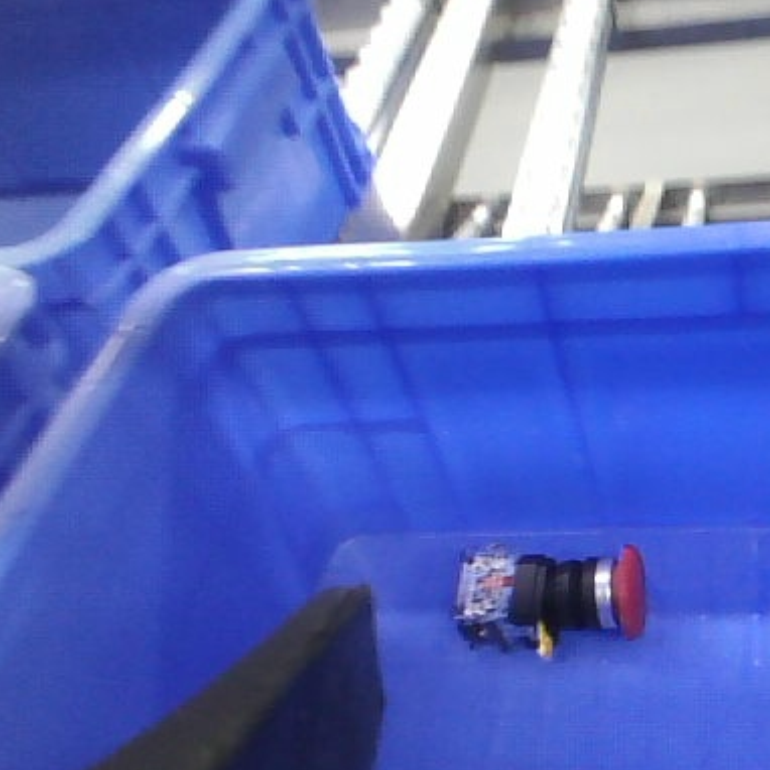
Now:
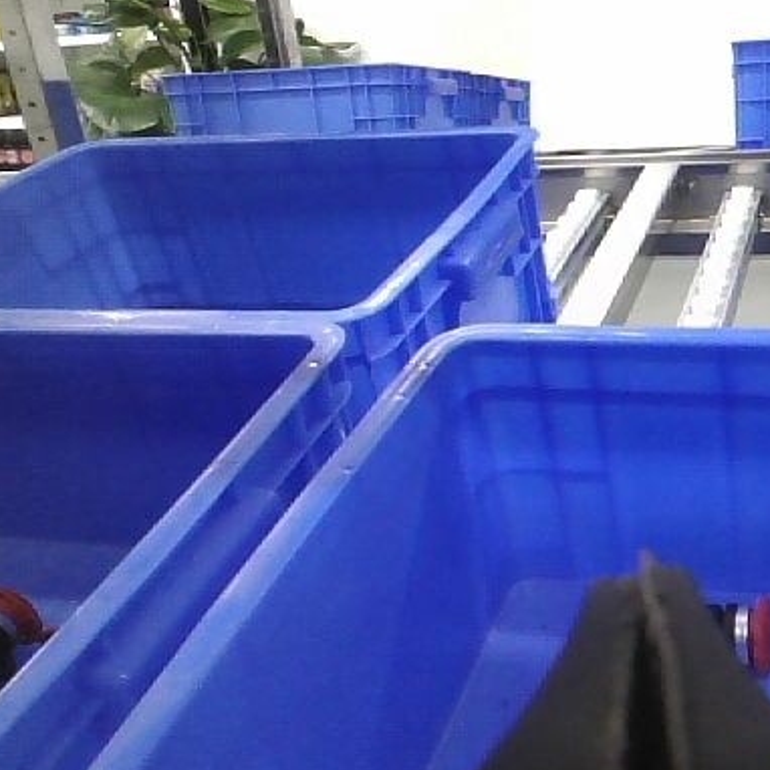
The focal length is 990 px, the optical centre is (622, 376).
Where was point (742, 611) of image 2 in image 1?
[604, 567]
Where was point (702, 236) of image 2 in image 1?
[546, 39]
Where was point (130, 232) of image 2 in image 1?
out of view
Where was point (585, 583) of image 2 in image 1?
[422, 535]
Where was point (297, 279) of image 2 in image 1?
[45, 150]
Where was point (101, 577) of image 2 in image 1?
out of view
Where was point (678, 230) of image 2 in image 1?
[518, 31]
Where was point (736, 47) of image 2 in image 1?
out of view
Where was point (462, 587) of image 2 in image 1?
[257, 582]
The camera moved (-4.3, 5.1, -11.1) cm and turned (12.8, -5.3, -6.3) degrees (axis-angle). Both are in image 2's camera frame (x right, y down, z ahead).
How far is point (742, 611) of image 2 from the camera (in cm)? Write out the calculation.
Match in image 1: (604, 567)
Lens distortion: small
Without the rotation = (604, 567) rotated by (-12.8, 5.3, 6.3) degrees = (663, 813)
Disparity in y = 813 − 611 = 202 px
Pixels from centre = 813 − 376 = 437 px
Depth = (focal length × move down − pixels from centre × move ahead) / disparity = (990 × 5.1 − 437 × (-11.1)) / 202 = (5049 − (-4850.7)) / 202 = 9899.7 / 202 = 49.0 cm
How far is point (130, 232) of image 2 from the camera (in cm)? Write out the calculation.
Match in image 1: out of view, so can't triangulate
Depth by eye ≈ 90.6 cm
